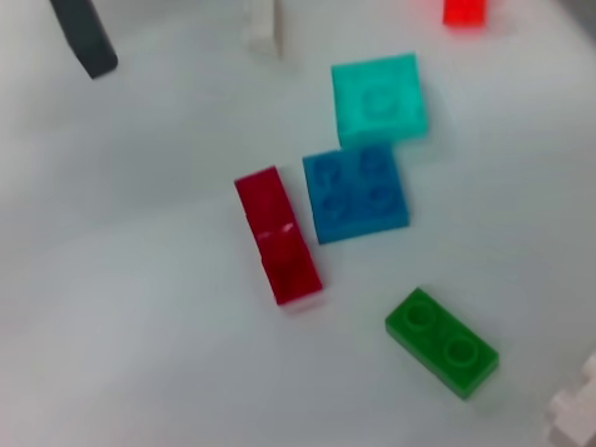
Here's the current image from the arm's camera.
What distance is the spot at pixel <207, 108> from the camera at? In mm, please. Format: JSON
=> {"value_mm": 301}
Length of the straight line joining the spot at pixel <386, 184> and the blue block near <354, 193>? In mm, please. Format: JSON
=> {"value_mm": 11}
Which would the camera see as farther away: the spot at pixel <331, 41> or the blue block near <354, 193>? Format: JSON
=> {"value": "spot at pixel <331, 41>"}
